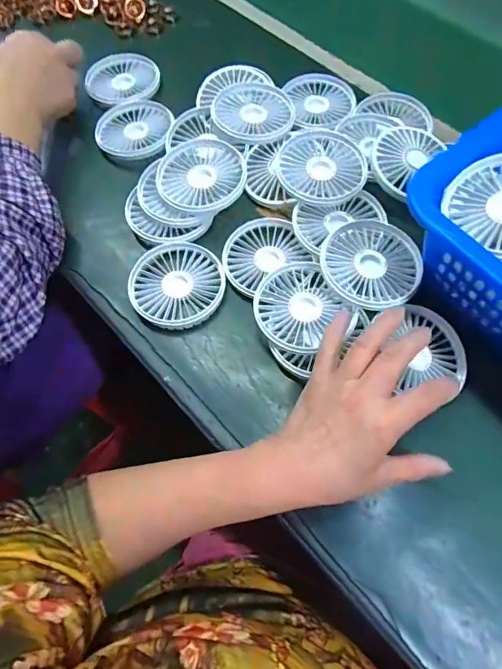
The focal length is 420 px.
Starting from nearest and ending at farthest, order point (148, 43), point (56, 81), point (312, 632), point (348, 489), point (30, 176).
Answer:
point (348, 489)
point (312, 632)
point (30, 176)
point (56, 81)
point (148, 43)

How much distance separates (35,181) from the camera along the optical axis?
1.293 ft

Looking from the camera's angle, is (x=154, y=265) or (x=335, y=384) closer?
(x=335, y=384)

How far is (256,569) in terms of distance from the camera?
17.61 inches

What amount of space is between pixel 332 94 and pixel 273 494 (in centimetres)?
45.4

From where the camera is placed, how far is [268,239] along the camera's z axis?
42.8cm

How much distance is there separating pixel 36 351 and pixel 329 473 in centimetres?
36.7

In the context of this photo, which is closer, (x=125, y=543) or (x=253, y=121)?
(x=125, y=543)

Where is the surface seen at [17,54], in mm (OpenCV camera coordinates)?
(-226, -272, 413)

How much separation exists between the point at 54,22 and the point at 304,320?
1.906 feet

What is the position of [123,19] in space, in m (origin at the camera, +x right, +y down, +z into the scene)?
(-0.173, -0.429, 0.578)

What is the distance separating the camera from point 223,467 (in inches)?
11.81

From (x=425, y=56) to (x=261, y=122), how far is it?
317 mm

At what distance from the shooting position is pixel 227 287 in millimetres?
405

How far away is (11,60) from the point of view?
1.348 ft

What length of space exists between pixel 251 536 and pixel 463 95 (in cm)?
67.8

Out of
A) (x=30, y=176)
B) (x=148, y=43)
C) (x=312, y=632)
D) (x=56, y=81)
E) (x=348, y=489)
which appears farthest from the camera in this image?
(x=148, y=43)

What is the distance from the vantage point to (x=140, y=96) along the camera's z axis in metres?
0.506

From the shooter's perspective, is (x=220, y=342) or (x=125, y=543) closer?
(x=125, y=543)

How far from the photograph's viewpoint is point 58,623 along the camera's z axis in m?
0.216

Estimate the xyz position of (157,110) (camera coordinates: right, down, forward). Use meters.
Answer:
(-0.110, -0.263, 0.498)

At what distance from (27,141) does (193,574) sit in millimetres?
476

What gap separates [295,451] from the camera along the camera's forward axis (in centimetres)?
28.7
